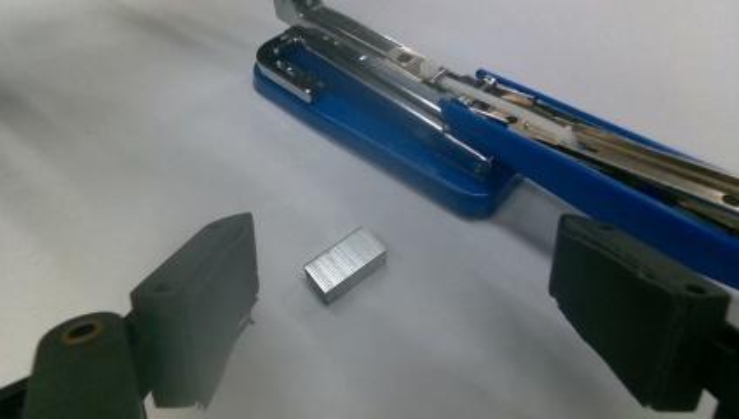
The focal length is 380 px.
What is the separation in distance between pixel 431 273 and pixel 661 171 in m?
0.070

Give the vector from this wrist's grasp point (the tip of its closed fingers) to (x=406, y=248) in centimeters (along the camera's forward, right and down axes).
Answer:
(1.7, 0.4, 0.7)

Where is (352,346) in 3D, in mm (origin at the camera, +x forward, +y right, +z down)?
(110, -5, 40)

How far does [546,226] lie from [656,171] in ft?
0.127

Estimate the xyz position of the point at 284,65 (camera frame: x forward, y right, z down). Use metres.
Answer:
(0.168, -0.037, -0.064)

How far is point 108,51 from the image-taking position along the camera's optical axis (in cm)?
21.1

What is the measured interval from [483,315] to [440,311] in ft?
0.043

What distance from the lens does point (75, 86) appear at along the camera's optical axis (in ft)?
0.631

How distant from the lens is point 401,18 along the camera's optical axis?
22.5 cm

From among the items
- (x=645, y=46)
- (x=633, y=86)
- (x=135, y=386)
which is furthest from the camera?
(x=645, y=46)

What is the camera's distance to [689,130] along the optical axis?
16.2cm

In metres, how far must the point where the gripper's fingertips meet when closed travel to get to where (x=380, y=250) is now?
0.013

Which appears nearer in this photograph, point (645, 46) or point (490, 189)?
point (490, 189)

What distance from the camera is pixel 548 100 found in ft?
0.408

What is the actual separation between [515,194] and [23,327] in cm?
16.9

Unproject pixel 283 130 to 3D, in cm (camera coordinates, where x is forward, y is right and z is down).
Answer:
(16.7, -3.8, -3.5)

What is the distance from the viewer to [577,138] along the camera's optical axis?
11.3 centimetres

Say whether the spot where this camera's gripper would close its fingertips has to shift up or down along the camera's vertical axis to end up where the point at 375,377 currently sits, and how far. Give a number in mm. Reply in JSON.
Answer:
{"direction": "down", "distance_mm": 40}

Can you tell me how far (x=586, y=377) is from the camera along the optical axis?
4.08 inches

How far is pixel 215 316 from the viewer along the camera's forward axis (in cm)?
7.0

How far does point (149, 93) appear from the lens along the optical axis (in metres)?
0.187

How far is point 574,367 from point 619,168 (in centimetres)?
5.7

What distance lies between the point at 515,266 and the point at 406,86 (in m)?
0.075

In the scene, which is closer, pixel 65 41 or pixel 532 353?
pixel 532 353

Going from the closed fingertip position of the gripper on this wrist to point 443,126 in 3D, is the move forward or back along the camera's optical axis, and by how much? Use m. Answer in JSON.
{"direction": "forward", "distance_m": 0.023}

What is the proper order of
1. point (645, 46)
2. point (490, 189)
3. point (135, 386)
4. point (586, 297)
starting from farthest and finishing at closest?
point (645, 46)
point (490, 189)
point (586, 297)
point (135, 386)

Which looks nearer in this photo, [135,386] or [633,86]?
[135,386]
